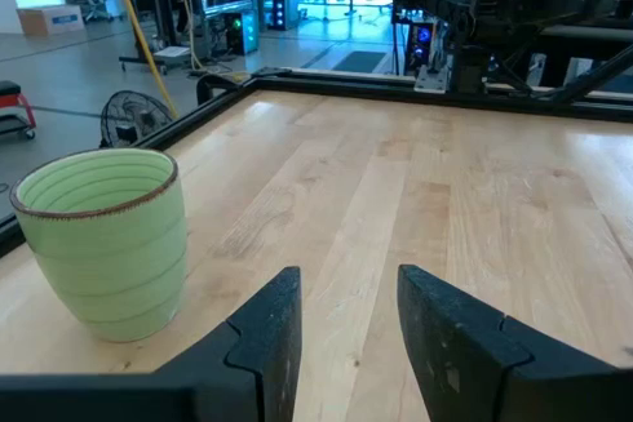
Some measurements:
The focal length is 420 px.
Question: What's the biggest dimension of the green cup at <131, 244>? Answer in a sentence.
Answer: That's around 122 mm.

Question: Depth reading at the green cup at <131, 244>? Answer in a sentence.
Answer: I'd estimate 221 mm.

